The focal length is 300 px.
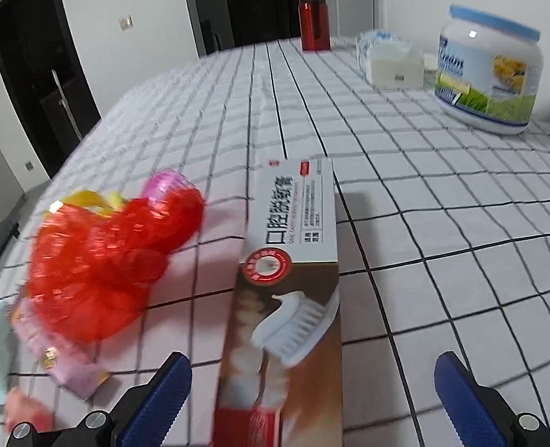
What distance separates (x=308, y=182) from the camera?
202 mm

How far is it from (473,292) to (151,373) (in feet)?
0.678

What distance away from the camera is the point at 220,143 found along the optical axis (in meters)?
0.350

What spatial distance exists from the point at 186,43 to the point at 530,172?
2.247m

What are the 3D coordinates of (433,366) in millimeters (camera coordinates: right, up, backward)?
(83, -73, -131)

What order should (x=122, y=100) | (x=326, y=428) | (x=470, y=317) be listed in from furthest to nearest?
(x=122, y=100), (x=470, y=317), (x=326, y=428)

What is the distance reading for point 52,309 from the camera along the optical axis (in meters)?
0.156

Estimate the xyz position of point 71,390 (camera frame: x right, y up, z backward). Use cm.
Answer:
(-13.4, -9.5, -13.9)

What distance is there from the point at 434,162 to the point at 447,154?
2.8cm

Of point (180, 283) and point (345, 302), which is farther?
point (180, 283)

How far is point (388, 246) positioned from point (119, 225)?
0.556 ft

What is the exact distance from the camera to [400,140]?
30.3cm

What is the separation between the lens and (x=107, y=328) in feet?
0.583

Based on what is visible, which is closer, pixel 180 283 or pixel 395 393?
pixel 395 393

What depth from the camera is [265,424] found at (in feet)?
0.318

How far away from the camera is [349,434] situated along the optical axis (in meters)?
0.116

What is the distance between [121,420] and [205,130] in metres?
0.378

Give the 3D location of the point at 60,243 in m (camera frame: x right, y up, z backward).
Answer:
(-0.143, -0.005, -0.166)

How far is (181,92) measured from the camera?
1.951ft

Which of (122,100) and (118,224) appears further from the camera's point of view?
(122,100)

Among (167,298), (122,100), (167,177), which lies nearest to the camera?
(167,298)

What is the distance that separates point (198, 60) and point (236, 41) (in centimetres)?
270.8

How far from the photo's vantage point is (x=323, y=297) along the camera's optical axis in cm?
13.5
